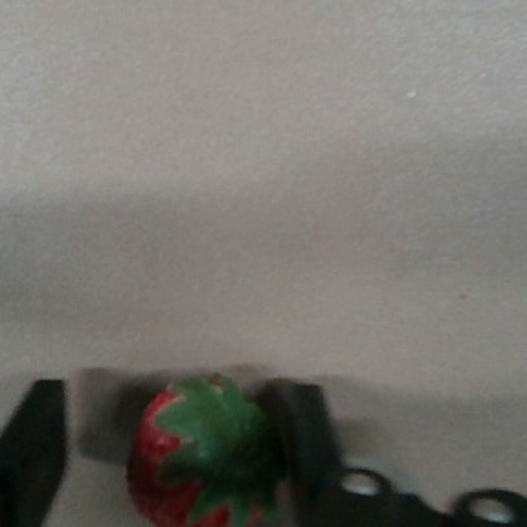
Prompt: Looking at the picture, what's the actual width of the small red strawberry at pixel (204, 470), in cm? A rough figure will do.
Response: approx. 3 centimeters

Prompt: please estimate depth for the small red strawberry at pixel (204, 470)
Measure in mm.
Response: approx. 131 millimeters

